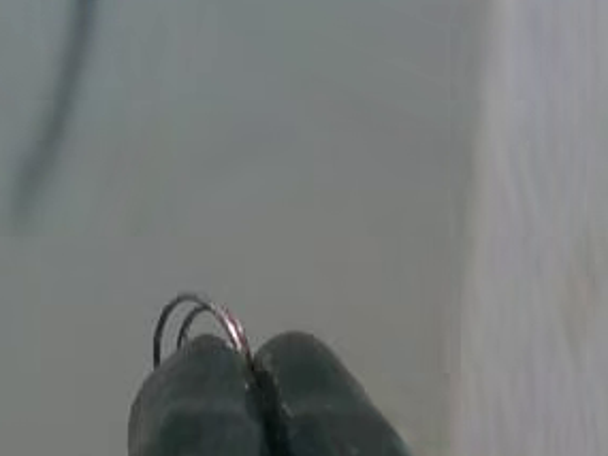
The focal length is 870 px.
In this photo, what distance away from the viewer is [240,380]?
0.083 m

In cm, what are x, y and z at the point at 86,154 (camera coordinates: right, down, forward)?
(-3.5, -1.2, 13.5)

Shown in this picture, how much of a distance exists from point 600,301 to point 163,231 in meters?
0.065

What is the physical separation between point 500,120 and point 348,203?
0.080 ft

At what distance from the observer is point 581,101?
0.130m

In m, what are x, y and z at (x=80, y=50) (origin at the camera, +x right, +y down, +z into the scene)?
(-0.035, -0.028, 0.134)

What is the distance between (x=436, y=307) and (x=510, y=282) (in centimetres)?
1.1

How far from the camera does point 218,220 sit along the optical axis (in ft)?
0.439

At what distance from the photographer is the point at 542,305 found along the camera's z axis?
0.131m

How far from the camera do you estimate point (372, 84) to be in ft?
0.434

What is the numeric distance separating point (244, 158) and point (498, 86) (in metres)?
0.038

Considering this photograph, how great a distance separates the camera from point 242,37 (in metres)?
0.133

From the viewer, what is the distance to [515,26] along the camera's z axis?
0.131 metres

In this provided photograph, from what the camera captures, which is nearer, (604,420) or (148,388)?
(148,388)

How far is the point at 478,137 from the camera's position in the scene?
132 mm

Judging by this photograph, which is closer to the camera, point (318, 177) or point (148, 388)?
point (148, 388)

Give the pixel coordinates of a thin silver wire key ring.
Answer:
(199,324)
